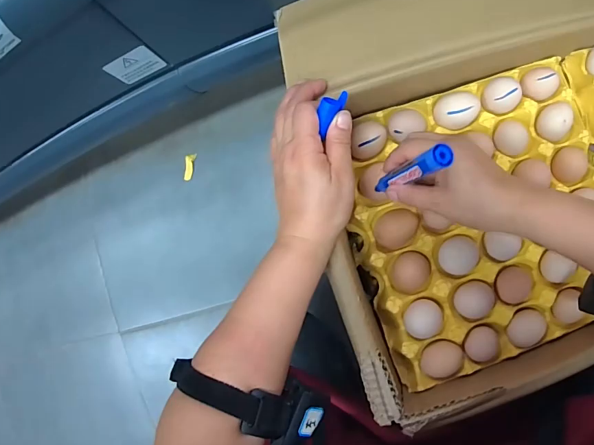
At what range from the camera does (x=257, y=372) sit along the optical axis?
0.29 metres

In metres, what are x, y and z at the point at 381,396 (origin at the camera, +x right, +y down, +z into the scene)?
(0.069, 0.159, 0.356)

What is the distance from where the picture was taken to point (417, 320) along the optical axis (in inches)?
16.00

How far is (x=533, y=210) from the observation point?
0.29 meters

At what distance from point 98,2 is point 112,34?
69 millimetres

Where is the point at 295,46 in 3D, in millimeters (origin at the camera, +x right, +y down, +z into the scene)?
(-7, -180, 410)

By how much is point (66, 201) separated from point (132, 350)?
1.204 ft

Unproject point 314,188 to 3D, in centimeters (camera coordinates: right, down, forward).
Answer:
(1.4, -2.6, 32.0)

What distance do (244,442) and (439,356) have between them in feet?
0.75

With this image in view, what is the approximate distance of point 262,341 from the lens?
30.0cm

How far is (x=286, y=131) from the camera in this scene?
344 millimetres

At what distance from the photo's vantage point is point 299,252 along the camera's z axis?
1.073ft

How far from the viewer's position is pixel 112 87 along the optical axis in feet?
1.66

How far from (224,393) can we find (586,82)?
1.626 feet

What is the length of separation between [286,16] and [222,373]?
36.9 cm

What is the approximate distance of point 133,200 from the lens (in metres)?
0.84

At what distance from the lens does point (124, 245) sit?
0.84 meters
